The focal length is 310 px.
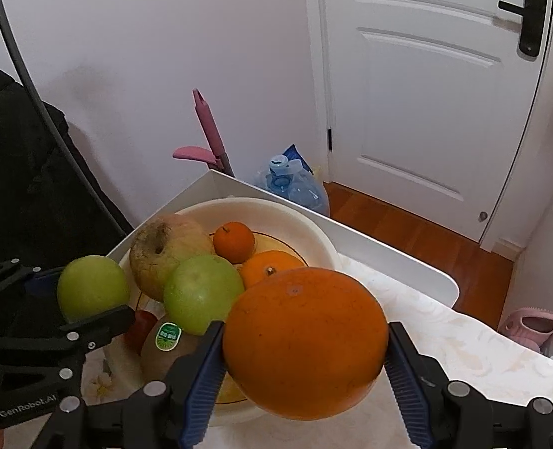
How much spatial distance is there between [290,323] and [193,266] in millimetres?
102

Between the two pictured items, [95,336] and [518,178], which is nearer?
[95,336]

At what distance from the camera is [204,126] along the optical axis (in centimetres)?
43.4

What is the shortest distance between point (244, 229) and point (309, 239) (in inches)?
2.14

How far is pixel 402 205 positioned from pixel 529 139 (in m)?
0.65

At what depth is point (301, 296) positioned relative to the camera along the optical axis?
0.09 metres

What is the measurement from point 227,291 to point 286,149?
3.504ft

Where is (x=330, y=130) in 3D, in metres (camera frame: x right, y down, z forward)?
(0.223, -0.408, 1.266)

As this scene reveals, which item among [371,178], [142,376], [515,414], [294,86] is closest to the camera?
[515,414]

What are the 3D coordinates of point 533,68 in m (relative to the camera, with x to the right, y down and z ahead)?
(0.709, -0.476, 0.557)

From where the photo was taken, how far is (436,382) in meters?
0.07

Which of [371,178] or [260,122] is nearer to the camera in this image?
[260,122]

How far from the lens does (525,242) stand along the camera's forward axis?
0.92m

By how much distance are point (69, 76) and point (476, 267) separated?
142.8cm

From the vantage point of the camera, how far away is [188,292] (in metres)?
0.17

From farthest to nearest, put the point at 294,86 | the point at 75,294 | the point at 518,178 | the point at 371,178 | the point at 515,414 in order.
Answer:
the point at 371,178, the point at 294,86, the point at 518,178, the point at 75,294, the point at 515,414

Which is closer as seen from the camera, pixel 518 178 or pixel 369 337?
pixel 369 337

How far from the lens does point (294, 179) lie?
870 mm

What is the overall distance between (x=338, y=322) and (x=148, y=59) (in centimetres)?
74.9

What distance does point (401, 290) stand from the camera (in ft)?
0.73

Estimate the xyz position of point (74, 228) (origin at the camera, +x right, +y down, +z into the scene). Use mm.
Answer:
(-362, -2, 463)

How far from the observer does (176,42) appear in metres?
0.64

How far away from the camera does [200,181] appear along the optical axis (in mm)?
314
